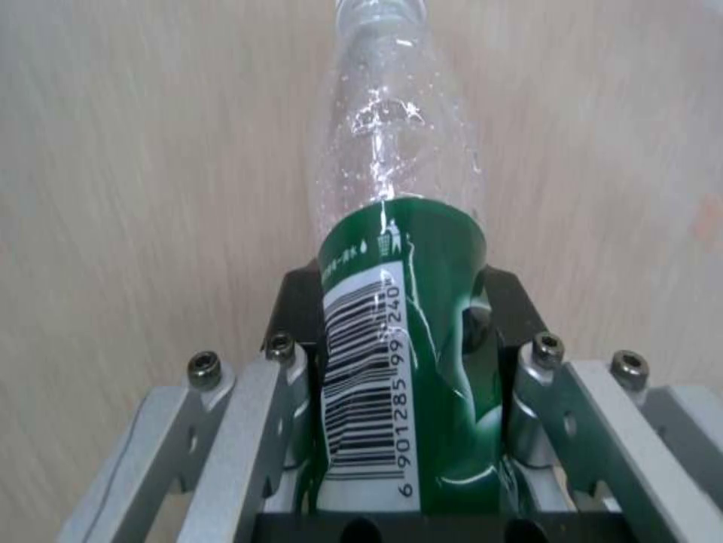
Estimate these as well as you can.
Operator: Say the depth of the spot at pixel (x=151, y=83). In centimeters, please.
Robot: about 17.7 centimeters
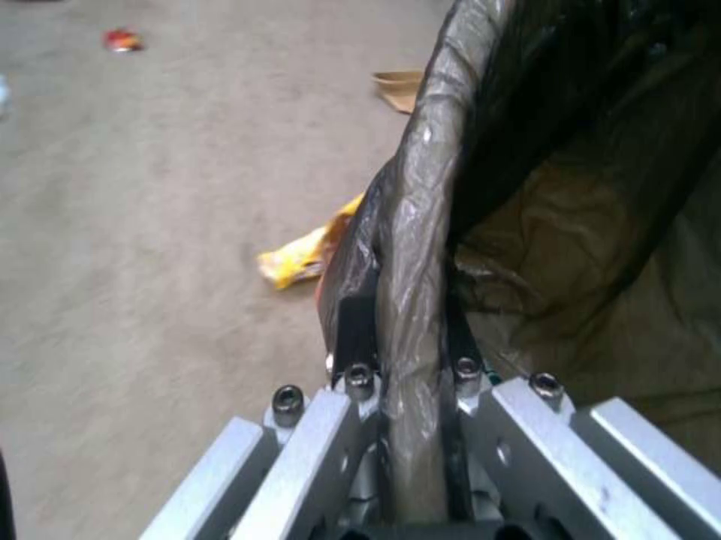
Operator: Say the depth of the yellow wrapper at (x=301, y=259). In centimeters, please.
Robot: about 47.3 centimeters
